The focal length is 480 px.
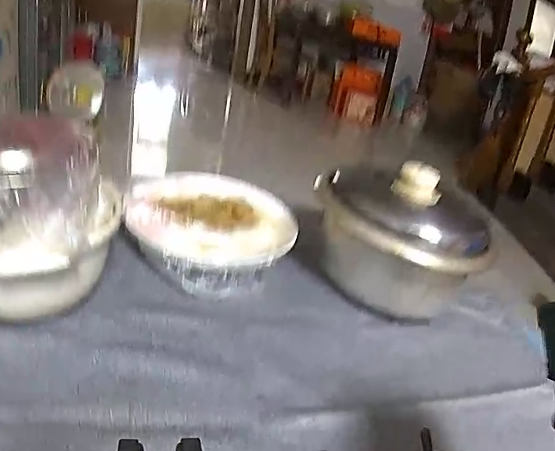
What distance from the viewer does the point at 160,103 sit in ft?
10.98

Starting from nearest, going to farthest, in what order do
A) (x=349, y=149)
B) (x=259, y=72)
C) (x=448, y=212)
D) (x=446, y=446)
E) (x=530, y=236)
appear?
(x=446, y=446), (x=448, y=212), (x=530, y=236), (x=349, y=149), (x=259, y=72)

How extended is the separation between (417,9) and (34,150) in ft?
16.42

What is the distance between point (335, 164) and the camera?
289.2 centimetres

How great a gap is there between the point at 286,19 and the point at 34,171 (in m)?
4.13

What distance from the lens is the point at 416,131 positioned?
14.593 ft

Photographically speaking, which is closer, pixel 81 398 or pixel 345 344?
pixel 81 398

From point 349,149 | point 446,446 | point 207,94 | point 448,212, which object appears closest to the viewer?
point 446,446

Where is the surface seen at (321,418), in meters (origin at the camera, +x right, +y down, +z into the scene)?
(0.037, 0.140, 0.337)

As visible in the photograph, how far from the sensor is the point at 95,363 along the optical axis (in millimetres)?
326

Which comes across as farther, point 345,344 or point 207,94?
point 207,94

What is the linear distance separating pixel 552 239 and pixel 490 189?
0.64 metres

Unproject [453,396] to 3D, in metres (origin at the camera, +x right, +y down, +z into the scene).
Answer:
(0.167, 0.142, 0.398)

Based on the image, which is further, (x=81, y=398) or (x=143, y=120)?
(x=143, y=120)

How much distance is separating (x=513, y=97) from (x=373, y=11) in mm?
2080

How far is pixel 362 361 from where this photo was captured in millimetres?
408

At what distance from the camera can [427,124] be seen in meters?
4.69

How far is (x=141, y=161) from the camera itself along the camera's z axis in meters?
2.31

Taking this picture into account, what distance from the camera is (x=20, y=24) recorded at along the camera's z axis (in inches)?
83.16

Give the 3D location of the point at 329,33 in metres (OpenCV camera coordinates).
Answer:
(0.522, -1.668, 3.945)

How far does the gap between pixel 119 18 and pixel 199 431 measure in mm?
4447

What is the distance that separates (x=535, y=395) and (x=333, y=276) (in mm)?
257

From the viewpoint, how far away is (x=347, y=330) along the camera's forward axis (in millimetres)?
441
